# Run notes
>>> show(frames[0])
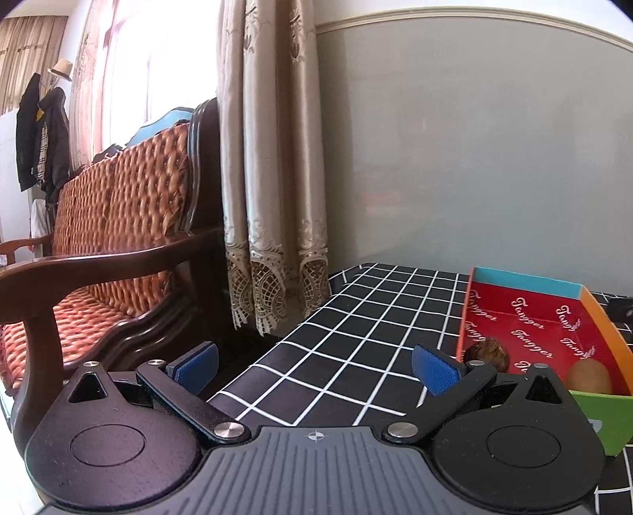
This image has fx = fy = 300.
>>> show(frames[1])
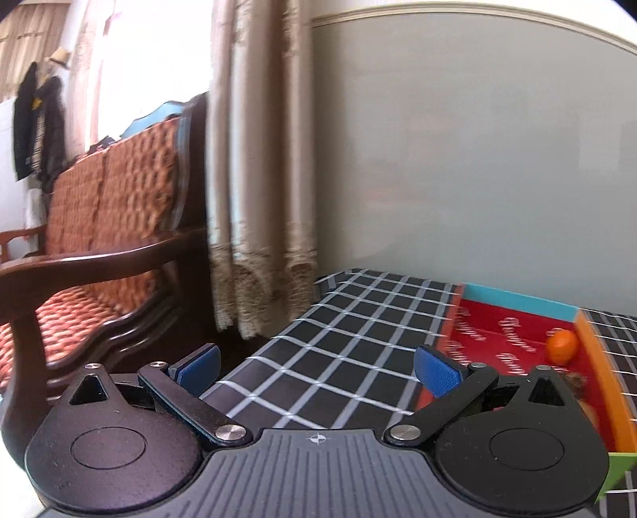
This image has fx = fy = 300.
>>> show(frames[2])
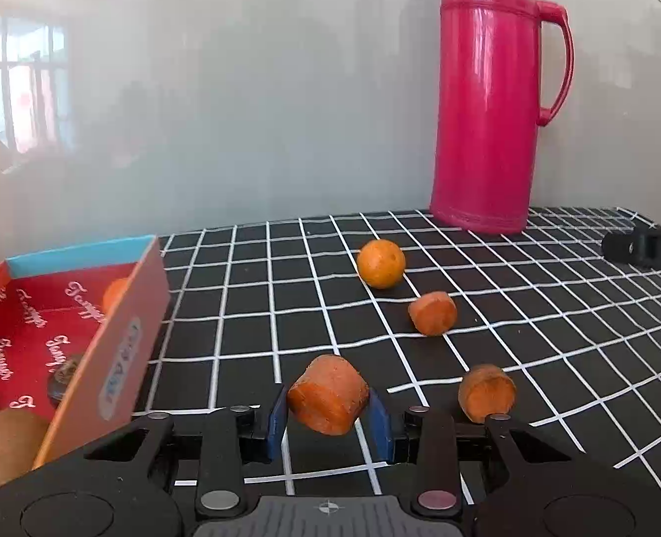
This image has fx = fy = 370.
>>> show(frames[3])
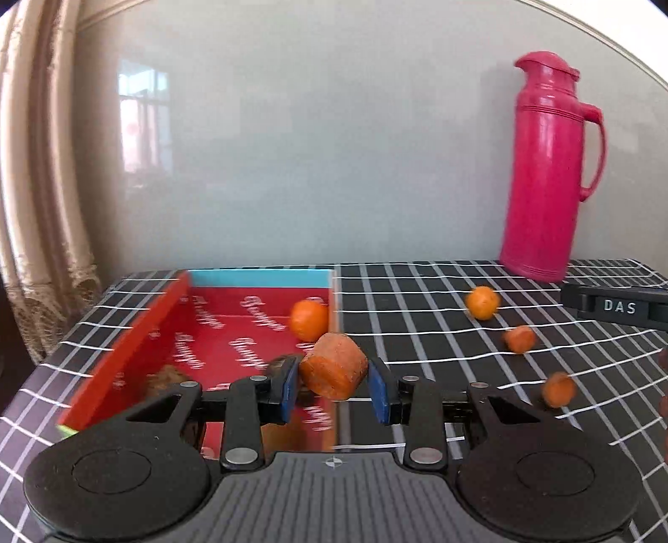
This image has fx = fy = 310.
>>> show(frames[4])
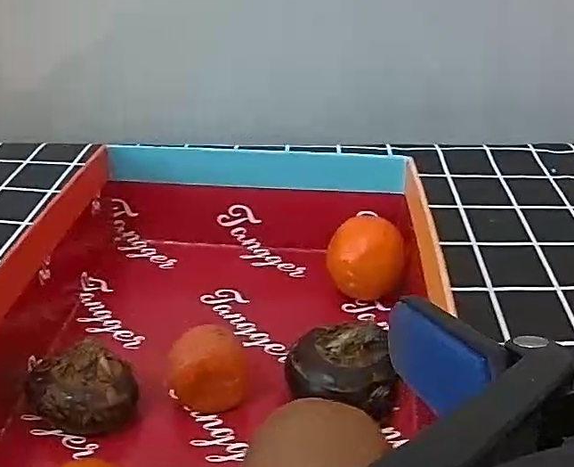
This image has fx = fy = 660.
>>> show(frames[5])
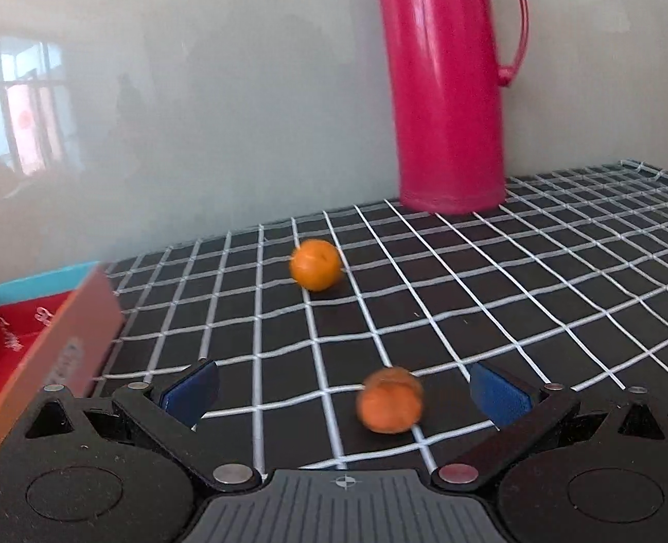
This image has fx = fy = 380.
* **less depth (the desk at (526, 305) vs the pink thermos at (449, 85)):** desk
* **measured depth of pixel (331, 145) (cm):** 46.0
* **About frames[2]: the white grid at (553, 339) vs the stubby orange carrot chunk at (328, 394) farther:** white grid
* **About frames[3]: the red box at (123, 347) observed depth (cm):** 20.1
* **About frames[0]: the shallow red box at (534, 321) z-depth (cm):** 30.0
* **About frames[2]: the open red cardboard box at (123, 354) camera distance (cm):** 17.5
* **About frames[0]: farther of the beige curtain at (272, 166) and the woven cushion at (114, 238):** woven cushion
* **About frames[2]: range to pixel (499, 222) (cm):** 40.7
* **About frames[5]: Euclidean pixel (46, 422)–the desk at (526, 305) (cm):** 26.5
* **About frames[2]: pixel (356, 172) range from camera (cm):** 47.1
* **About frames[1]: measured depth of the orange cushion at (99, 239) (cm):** 76.2
